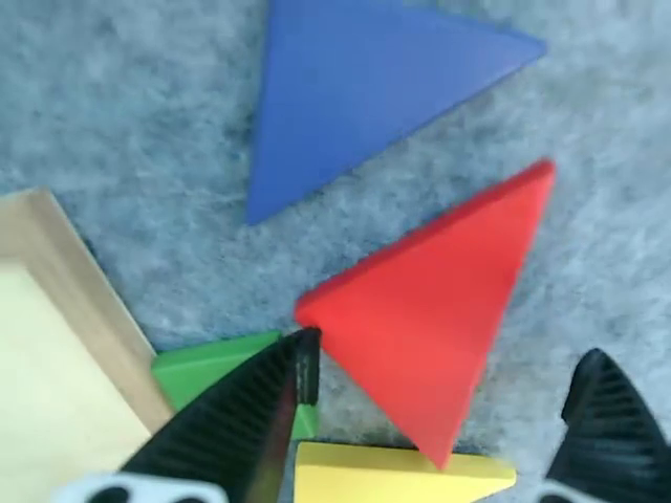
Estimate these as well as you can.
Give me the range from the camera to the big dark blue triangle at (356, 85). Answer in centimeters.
I'd estimate 8.2 centimetres.
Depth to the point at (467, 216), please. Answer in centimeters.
Roughly 9.6 centimetres from the viewpoint.
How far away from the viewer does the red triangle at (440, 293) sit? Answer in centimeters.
10.6 centimetres.
